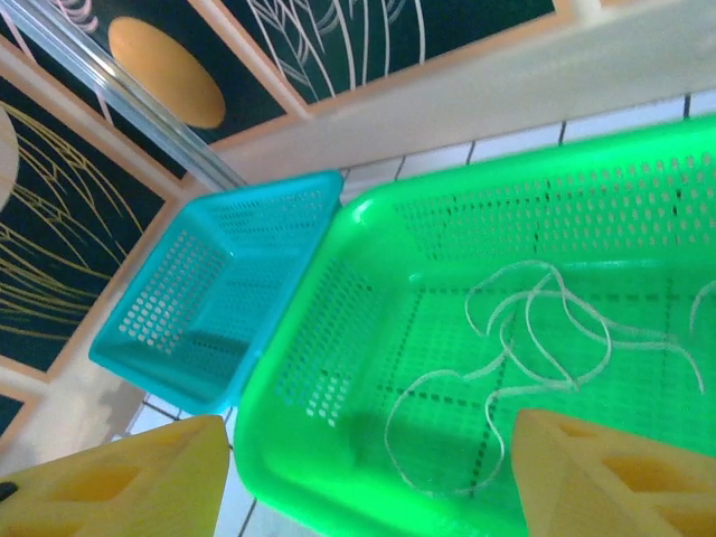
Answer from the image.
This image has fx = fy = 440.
> What horizontal-and-vertical displacement aligns the gripper with the tile at pixel (665, 111)?
26.0 centimeters right, 2.9 centimeters up
> How far in the gripper's pointing direction does the green basket at pixel (618, 209) lie beyond the fingertips?
Around 21.5 centimeters
> side-to-side offset of the green basket at pixel (618, 209) from fingertips
17.2 centimeters right
> Tell me how much farther the gripper must advance to line up with the tile at pixel (665, 111).
Around 33.0 centimeters
